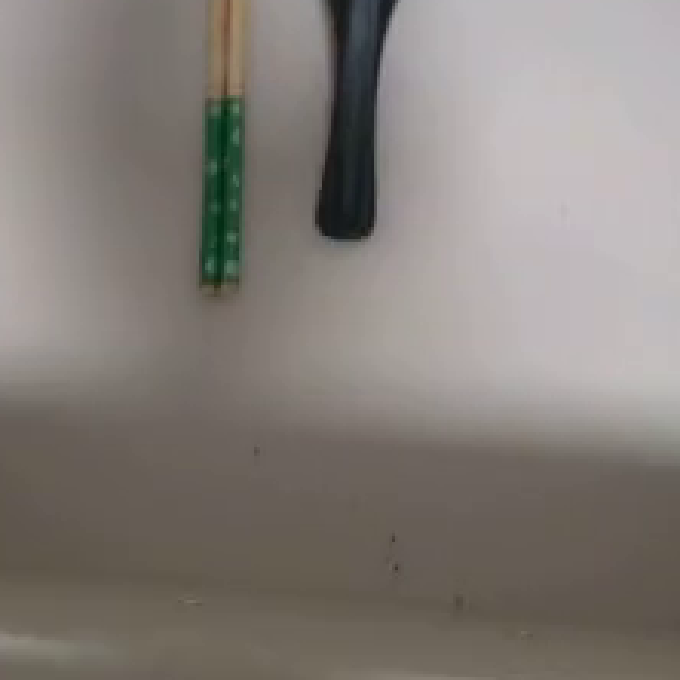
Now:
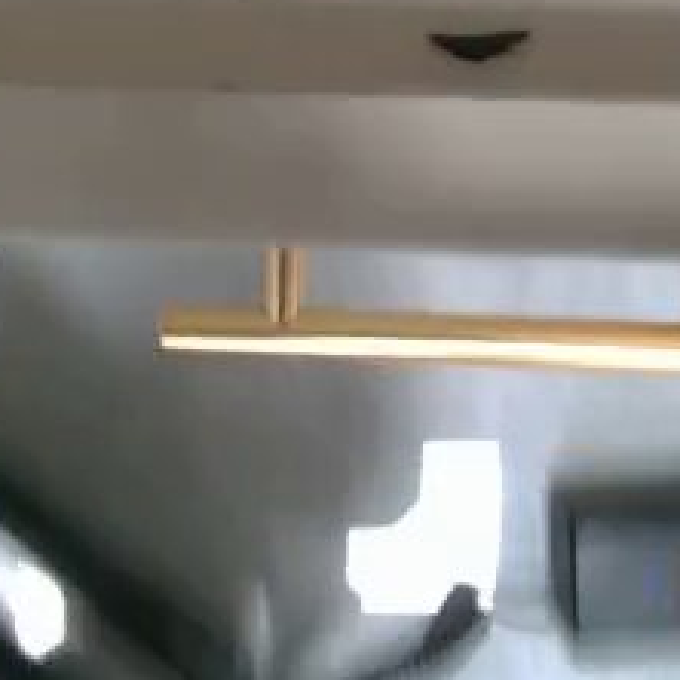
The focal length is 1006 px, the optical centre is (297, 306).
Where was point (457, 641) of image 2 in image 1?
out of view
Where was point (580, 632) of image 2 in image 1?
out of view
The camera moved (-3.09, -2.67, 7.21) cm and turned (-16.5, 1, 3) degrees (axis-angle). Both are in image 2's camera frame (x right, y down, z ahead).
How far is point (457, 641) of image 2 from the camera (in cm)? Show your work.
Same point in image 1: out of view, so can't triangulate
Depth ≈ 74.8 cm
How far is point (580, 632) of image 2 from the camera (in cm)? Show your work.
Same point in image 1: out of view, so can't triangulate
Depth ≈ 71.8 cm
